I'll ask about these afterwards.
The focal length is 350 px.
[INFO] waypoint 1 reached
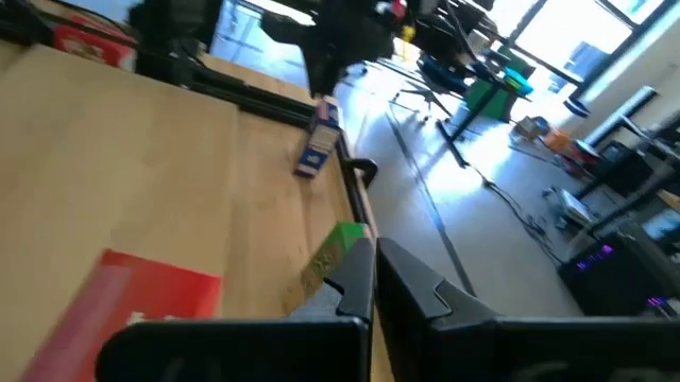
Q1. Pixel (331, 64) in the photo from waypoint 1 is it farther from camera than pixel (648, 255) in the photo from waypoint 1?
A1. no

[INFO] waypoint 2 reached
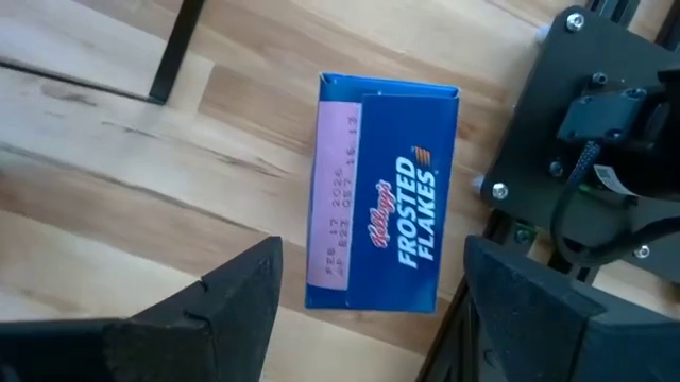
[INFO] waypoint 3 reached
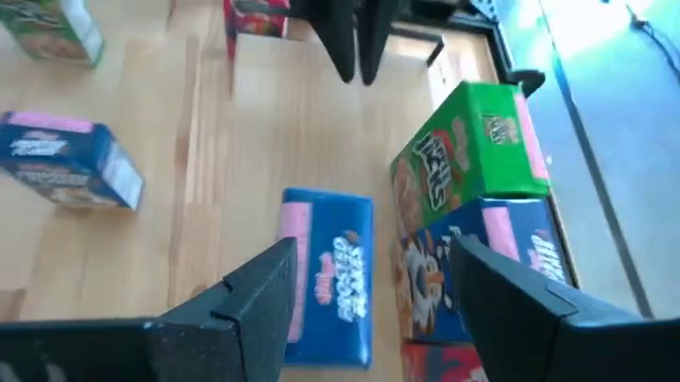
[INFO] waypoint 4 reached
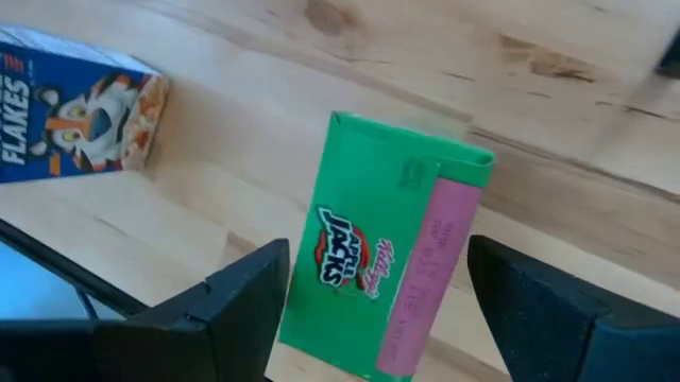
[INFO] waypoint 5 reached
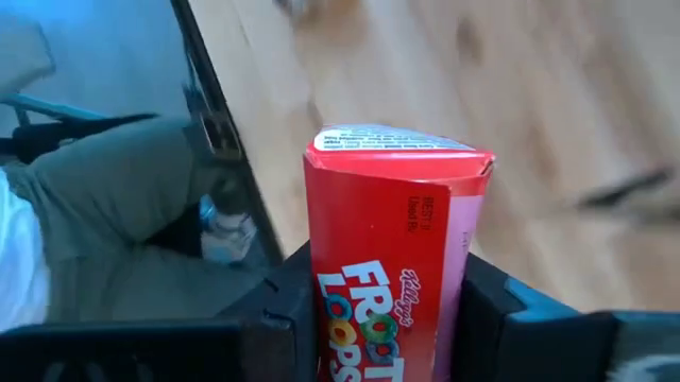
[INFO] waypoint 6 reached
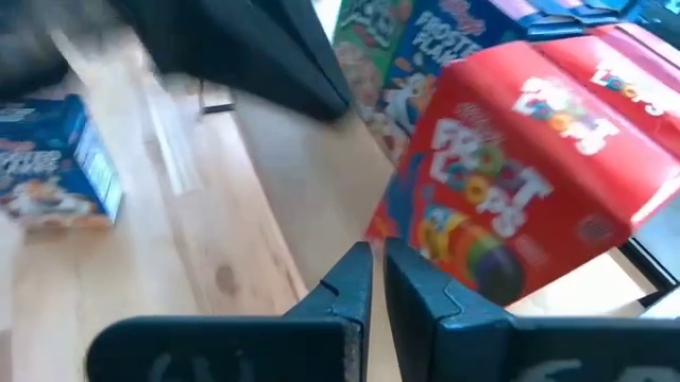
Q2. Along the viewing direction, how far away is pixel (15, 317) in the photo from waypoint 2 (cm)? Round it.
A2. It's 21 cm away.

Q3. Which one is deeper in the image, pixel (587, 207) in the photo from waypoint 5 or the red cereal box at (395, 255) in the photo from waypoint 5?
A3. My answer is pixel (587, 207) in the photo from waypoint 5.

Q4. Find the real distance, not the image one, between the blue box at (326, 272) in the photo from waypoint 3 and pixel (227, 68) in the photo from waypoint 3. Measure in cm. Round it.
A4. Best guess: 43 cm.

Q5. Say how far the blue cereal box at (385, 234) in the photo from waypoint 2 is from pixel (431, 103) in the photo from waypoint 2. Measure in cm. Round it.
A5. Estimated: 4 cm.

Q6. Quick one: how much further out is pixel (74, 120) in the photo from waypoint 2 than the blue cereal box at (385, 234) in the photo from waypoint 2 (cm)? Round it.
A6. Pixel (74, 120) in the photo from waypoint 2 sits 10 cm further back.

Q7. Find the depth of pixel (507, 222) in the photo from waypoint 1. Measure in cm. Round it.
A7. Looks like 296 cm.

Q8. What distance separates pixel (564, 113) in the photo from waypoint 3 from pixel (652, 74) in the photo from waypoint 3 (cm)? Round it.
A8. ~100 cm

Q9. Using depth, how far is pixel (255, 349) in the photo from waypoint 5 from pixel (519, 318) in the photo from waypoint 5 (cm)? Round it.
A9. 4 cm or so.

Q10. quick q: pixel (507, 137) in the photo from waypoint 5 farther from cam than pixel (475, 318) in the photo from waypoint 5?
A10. yes

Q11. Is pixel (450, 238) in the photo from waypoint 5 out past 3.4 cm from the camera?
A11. yes

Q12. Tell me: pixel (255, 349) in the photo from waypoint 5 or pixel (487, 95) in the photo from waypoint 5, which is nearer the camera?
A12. Pixel (255, 349) in the photo from waypoint 5 is closest.

